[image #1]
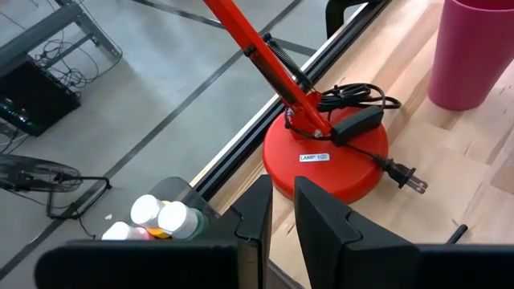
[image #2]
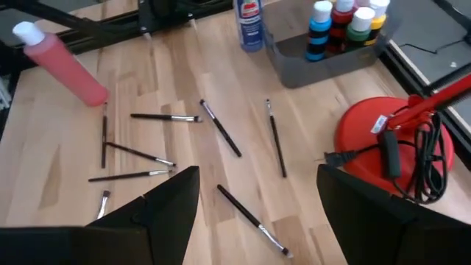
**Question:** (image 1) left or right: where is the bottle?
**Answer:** Left.

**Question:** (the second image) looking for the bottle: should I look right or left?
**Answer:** Left.

